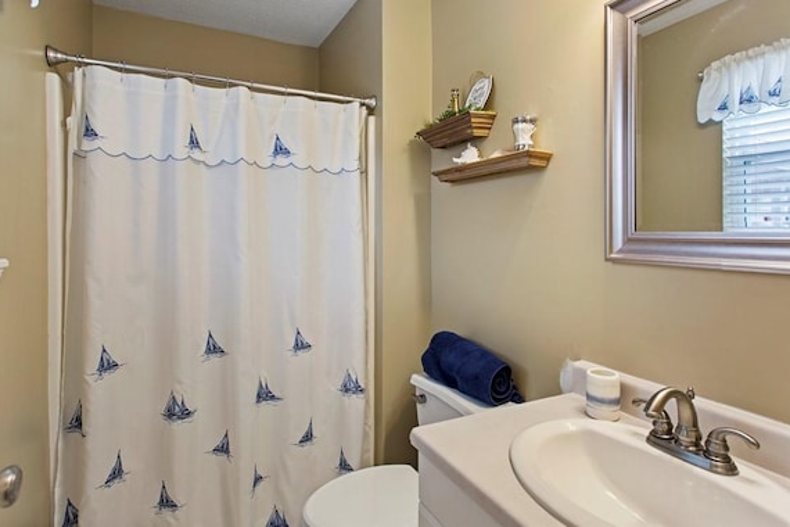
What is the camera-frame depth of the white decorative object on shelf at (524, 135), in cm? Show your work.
Edge pixels: (525, 115), (524, 150)
Real span across the line of sight ≈ 10.3 cm
Apparent span = √((525 − 524)² + (150 − 115)²) = 35 px
Focal length ≈ 440 px
Distance from the camera = focal length × real span / apparent span = 440 × 10.3 / 35 = 129.5 cm
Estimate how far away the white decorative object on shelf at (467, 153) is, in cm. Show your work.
Edge pixels: (452, 158), (480, 157)
Real span across the line of sight ≈ 9.9 cm
Apparent span = √((480 − 452)² + (158 − 157)²) = 28 px
Distance from the camera = focal length × real span / apparent span = 440 × 9.9 / 28 = 155.6 cm
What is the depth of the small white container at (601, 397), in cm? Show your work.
Edge pixels: (603, 367), (603, 419)
Real span across the line of sight ≈ 11.8 cm
Apparent span = 419 − 367 = 52 px
Distance from the camera = focal length × real span / apparent span = 440 × 11.8 / 52 = 99.8 cm
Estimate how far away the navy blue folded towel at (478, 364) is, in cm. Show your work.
Edge pixels: (423, 351), (523, 400)
Real span across the line of sight ≈ 34.7 cm
Apparent span = √((523 − 423)² + (400 − 351)²) = 111 px
Distance from the camera = focal length × real span / apparent span = 440 × 34.7 / 111 = 137.5 cm
